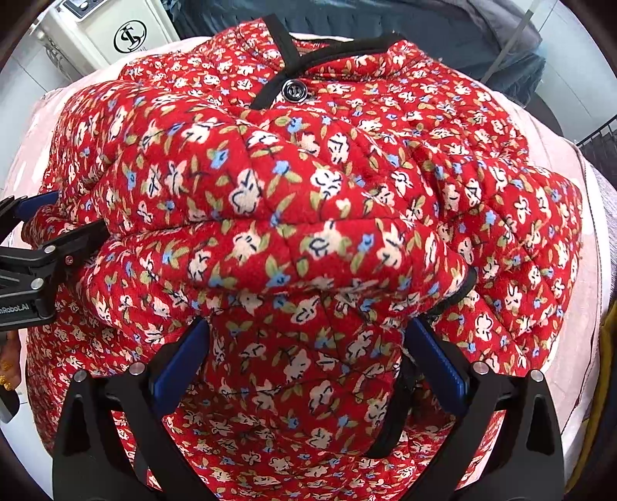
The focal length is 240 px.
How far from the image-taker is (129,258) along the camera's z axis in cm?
9.6

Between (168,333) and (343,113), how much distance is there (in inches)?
7.27

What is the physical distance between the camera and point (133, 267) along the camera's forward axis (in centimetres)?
9.3

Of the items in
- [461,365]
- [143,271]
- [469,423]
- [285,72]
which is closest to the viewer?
[469,423]

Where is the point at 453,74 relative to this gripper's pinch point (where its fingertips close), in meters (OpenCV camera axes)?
(0.147, -0.219, 0.025)

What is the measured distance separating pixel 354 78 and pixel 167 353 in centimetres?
21.9

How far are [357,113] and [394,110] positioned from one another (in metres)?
0.031

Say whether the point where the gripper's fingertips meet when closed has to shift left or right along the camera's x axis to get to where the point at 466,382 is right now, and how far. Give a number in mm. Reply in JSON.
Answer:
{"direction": "right", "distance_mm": 52}

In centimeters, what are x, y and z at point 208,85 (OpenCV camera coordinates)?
(-7.9, -13.5, 14.2)

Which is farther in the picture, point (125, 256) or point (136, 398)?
point (125, 256)

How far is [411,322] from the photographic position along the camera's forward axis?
3.92 inches

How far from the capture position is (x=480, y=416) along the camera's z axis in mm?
41

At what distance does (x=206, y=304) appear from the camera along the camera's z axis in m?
0.094

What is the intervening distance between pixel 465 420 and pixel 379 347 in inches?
2.19

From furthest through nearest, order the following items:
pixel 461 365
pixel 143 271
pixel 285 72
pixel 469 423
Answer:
pixel 285 72
pixel 143 271
pixel 461 365
pixel 469 423

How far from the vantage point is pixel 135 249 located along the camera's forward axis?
95 millimetres

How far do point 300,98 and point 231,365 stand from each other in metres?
0.178

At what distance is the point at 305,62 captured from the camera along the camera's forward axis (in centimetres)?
14.0

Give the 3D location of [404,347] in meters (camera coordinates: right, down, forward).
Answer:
(0.046, 0.045, 0.101)

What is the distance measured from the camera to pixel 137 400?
46 mm

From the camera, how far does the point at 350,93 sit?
0.154m

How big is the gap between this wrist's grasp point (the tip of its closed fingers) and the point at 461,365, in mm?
84

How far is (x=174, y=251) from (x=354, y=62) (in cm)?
18.7

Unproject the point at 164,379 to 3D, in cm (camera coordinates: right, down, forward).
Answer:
(-4.8, 4.2, 6.1)

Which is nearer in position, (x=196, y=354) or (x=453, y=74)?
(x=196, y=354)
